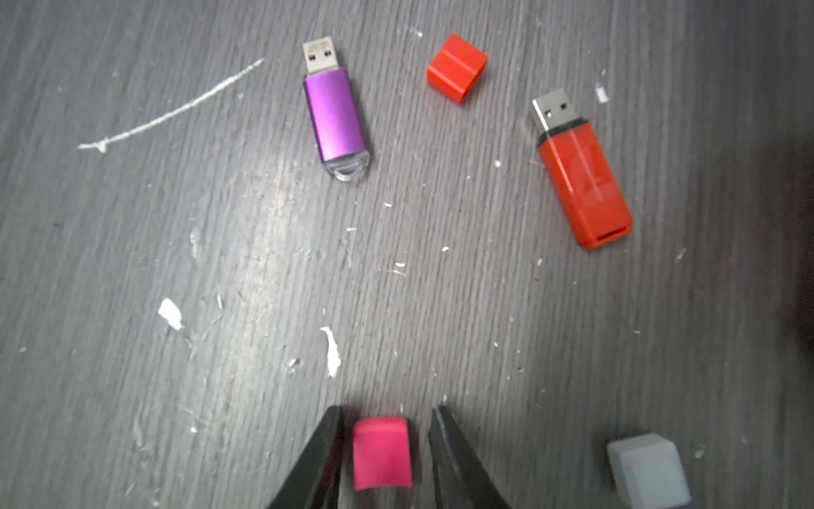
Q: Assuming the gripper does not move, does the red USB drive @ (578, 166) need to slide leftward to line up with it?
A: yes
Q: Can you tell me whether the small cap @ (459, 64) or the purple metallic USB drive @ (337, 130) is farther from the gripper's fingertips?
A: the small cap
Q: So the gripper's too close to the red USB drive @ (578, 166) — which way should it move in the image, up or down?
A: down
